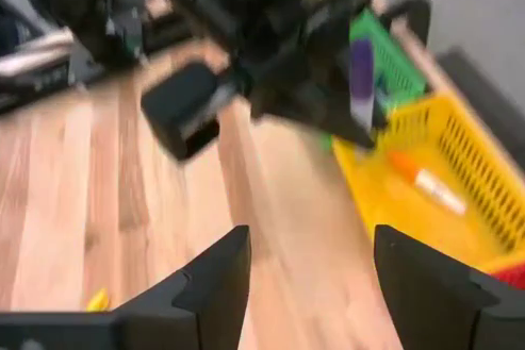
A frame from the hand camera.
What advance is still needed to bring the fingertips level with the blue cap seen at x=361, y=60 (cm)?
~11.9 cm
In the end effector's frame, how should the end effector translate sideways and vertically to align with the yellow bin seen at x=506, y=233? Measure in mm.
Right: 171 mm, then down: 82 mm
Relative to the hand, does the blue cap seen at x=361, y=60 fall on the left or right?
Right
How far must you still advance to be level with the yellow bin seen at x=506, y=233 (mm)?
~145 mm
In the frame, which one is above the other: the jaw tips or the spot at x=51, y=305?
The jaw tips
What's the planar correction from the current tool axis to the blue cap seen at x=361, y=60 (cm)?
Right: 3.8 cm, then up: 4.9 cm
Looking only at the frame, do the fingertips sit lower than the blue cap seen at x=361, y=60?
Yes
